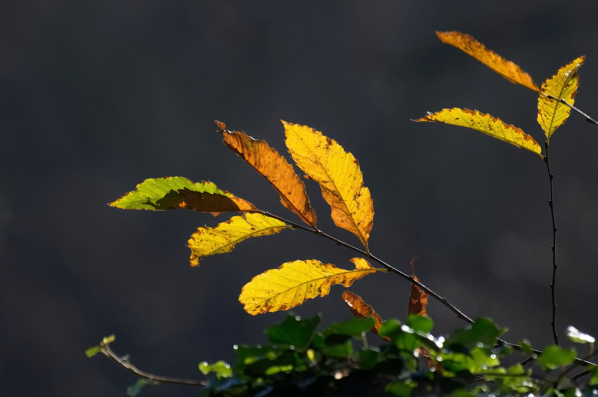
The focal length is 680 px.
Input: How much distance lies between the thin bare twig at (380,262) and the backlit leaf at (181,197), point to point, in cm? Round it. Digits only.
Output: 21
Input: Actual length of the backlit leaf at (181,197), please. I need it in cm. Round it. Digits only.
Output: 14
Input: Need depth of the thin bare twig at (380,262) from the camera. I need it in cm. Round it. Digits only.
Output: 70
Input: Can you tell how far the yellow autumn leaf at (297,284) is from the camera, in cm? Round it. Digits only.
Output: 70
